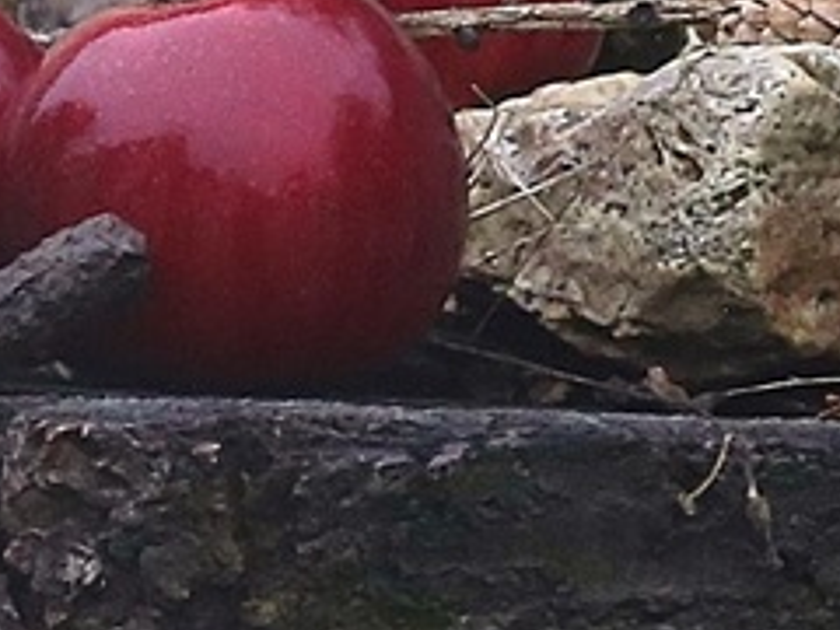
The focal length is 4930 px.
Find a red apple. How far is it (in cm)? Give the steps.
Location: (246, 180)
Endpoints: (22, 96), (460, 257)
Size in the image = √((460 − 22)² + (257 − 96)²) = 467 px
Physical size ≈ 7.0 cm
Depth = focal length × physical size ÷ size in the image = 4930 × 7.0 ÷ 467 = 73.9 cm
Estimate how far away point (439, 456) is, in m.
0.69
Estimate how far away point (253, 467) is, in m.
0.69
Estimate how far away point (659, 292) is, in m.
0.75
